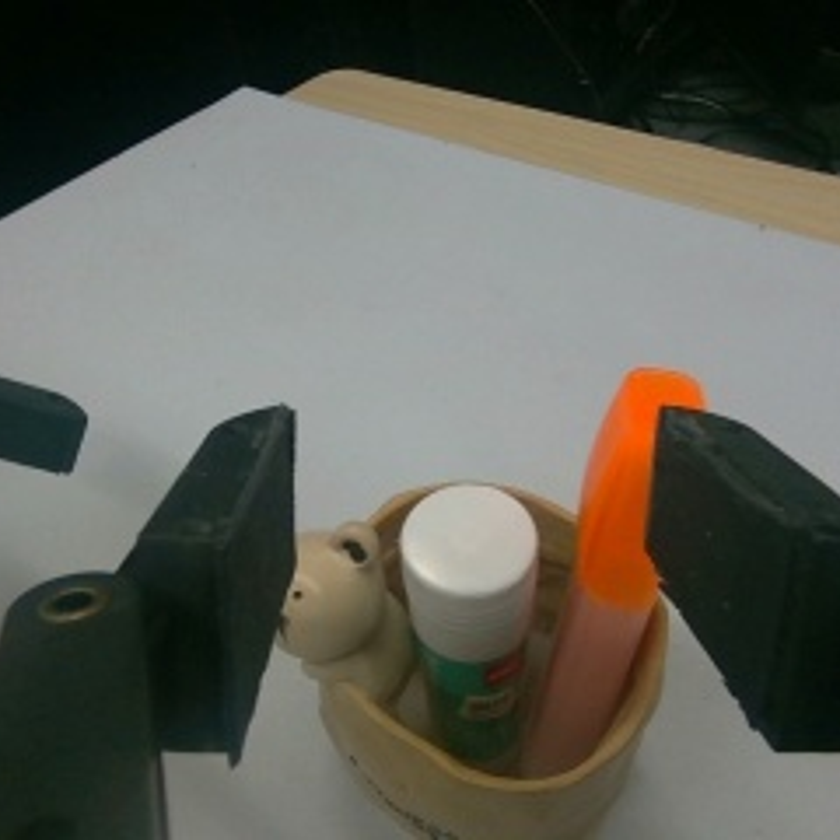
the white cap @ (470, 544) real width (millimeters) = 23
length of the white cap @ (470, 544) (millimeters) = 34
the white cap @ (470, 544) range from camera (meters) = 0.14
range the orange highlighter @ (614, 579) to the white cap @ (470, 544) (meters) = 0.03
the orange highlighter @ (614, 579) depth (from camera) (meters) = 0.14
